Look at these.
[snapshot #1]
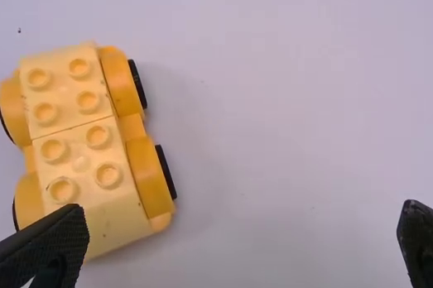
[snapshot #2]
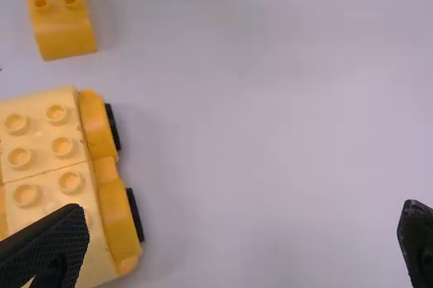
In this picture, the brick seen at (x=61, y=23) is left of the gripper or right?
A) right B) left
B
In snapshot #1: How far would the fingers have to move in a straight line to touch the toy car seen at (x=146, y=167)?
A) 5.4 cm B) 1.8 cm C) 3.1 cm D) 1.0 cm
A
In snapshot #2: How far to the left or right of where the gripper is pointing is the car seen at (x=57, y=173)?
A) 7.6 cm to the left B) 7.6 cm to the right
A
